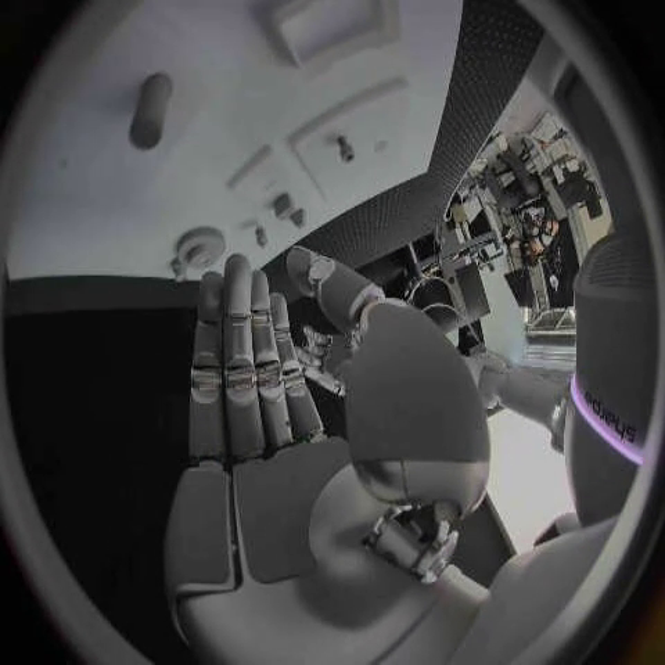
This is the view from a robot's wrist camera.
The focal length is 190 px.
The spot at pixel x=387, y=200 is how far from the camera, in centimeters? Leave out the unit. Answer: 28.5
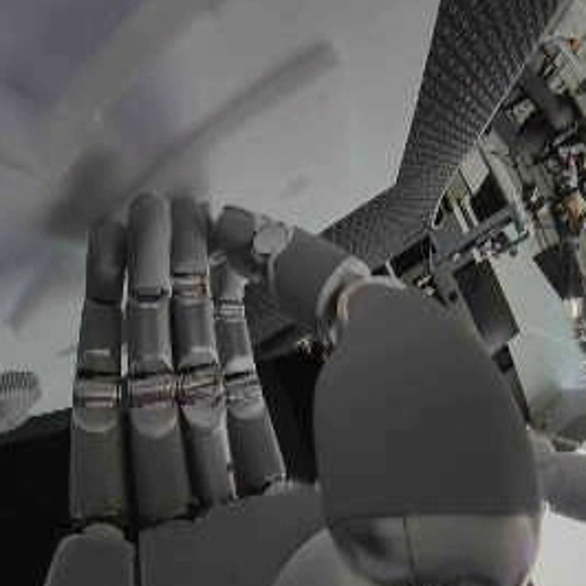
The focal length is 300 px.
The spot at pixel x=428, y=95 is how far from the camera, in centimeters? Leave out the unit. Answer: 15.5
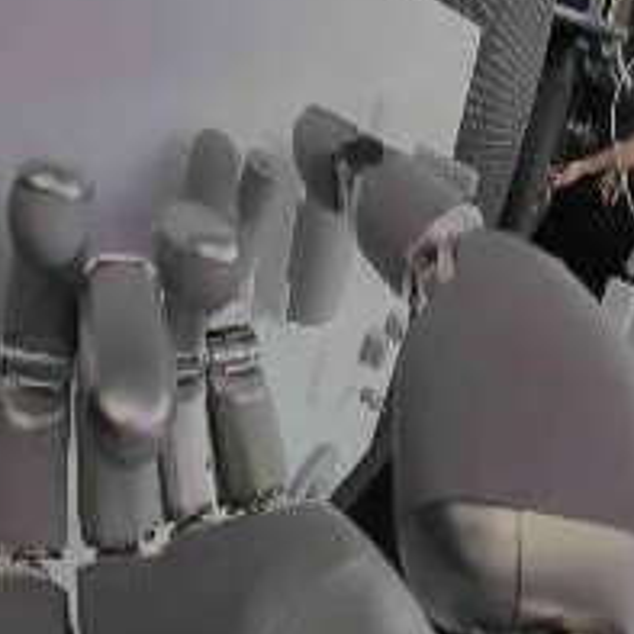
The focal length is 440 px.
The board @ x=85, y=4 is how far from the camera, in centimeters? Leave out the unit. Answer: 8.7
